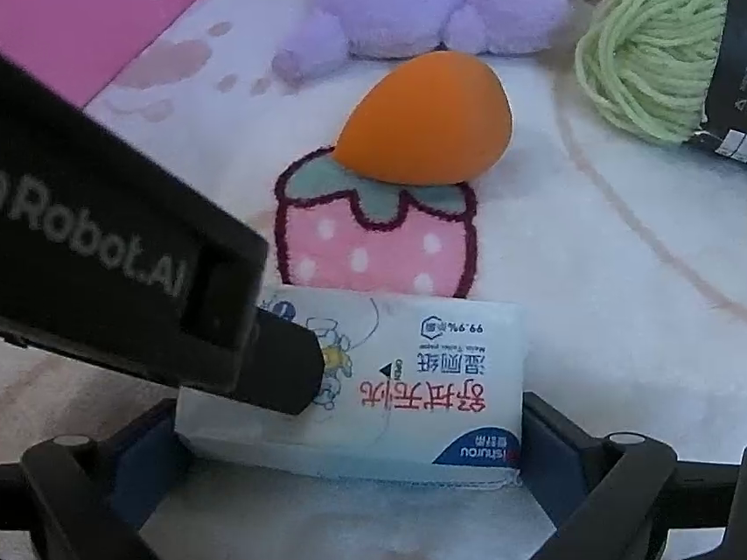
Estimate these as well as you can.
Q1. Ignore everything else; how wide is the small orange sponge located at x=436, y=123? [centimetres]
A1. 4.9 centimetres

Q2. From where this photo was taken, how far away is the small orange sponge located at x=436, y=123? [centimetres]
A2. 18.0 centimetres

